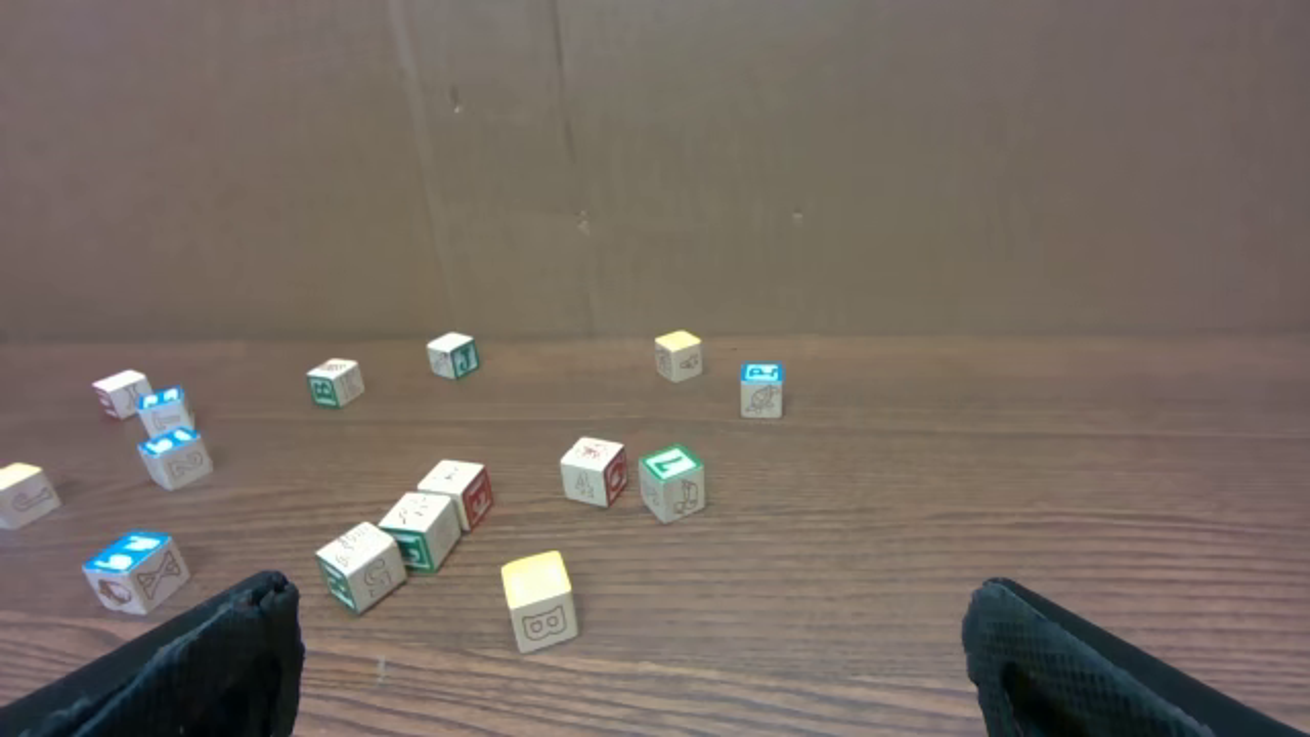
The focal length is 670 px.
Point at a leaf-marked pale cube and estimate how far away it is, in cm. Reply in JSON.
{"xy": [535, 576], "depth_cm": 31.9}
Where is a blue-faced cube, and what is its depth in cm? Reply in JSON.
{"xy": [138, 572], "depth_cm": 34.9}
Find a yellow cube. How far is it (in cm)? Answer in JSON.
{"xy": [680, 361], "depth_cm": 54.6}
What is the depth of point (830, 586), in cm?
33.7
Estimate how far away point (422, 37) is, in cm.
55.8
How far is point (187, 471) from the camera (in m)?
0.47
